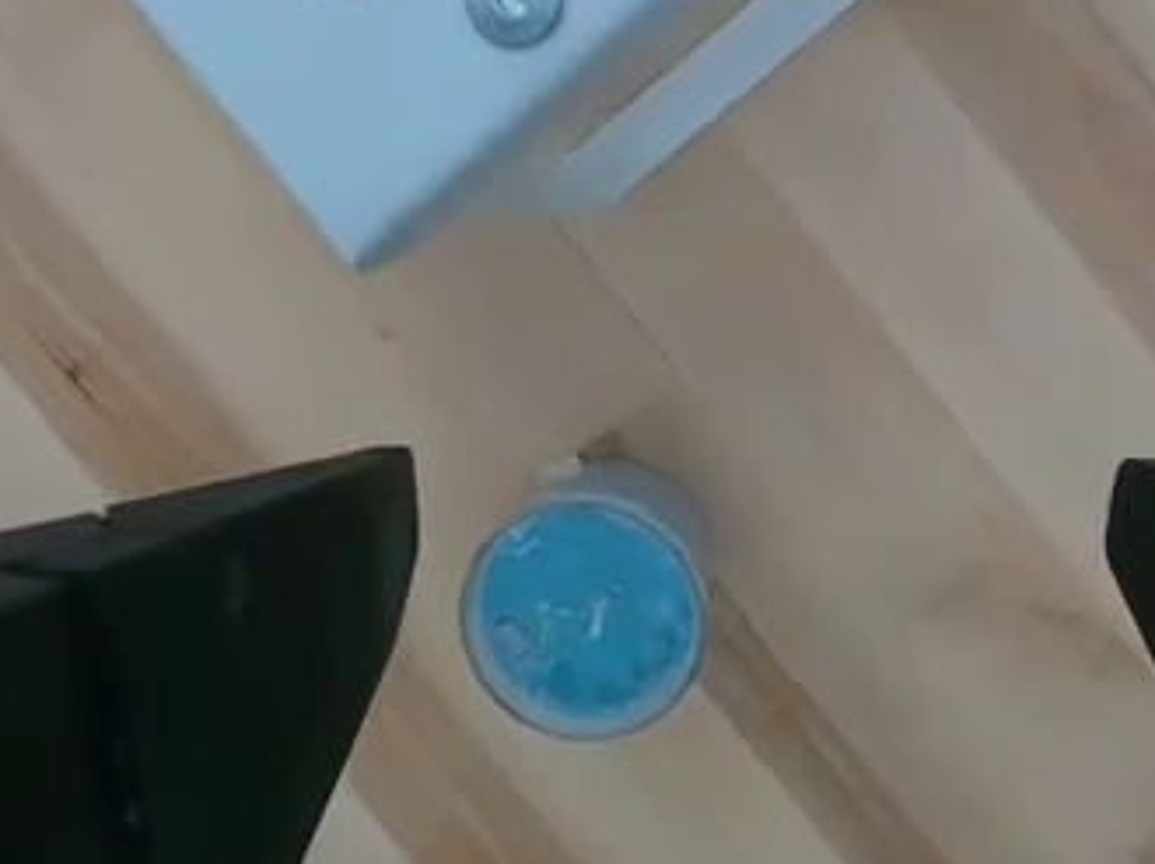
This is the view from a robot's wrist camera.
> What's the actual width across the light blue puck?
About 5.0 cm, judging by the image.
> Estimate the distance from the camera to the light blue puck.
Around 23.8 cm.
